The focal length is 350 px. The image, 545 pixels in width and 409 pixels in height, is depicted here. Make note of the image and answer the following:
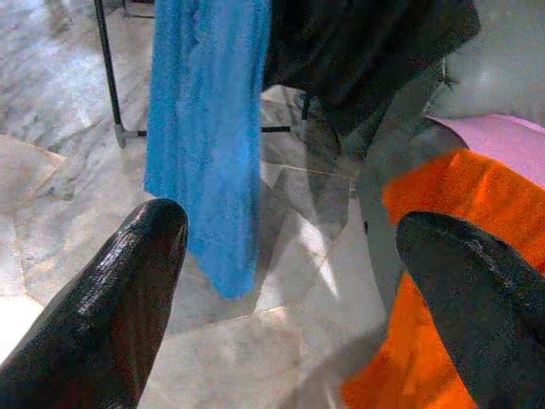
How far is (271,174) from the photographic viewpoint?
96.3cm

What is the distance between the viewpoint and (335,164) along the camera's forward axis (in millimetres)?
1036

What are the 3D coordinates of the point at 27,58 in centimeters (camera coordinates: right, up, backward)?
(-73.4, 43.5, -101.6)

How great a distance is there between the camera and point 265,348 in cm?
70.3

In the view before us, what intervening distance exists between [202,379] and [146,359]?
2.156ft

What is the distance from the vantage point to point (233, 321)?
2.364 feet

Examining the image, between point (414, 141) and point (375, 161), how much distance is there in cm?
18.6

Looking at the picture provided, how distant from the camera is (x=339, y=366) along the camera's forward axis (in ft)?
2.34

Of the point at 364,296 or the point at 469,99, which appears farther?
the point at 364,296

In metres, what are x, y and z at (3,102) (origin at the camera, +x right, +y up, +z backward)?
(-0.718, 0.271, -0.908)

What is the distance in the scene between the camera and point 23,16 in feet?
3.66

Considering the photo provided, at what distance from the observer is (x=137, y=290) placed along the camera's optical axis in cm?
6.6

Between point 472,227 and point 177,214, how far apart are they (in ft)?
0.24

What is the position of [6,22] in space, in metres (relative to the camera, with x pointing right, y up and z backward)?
(-0.847, 0.575, -1.084)

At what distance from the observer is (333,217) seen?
92.4 centimetres

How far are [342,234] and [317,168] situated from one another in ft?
0.73

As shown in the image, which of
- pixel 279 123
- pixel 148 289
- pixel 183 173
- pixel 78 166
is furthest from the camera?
pixel 279 123

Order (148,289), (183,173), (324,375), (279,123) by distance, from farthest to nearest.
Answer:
(279,123) > (324,375) > (183,173) > (148,289)

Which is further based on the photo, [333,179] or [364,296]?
[333,179]

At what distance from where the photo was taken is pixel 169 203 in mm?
93

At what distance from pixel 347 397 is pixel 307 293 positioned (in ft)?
0.72

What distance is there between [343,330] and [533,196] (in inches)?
21.36
